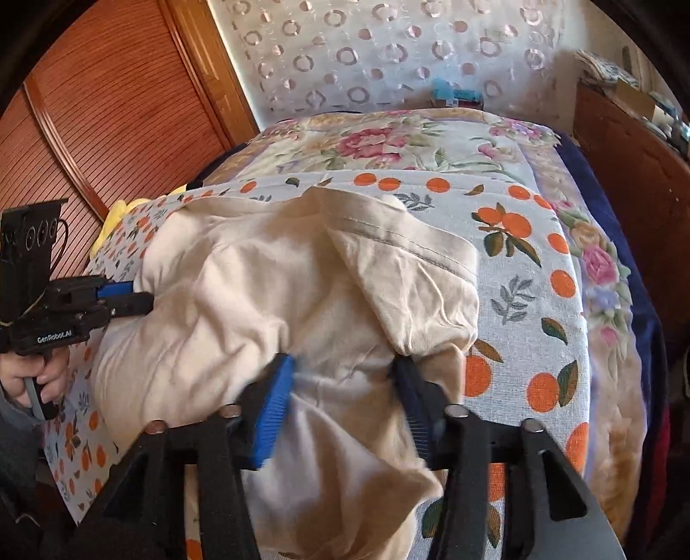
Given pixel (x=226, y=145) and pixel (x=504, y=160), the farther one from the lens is pixel (x=226, y=145).
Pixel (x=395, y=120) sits 886 millimeters from the camera.
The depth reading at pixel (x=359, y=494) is 84 millimeters.
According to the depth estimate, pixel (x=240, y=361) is 124 millimeters from the camera.
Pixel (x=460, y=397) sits 93 millimeters from the camera.
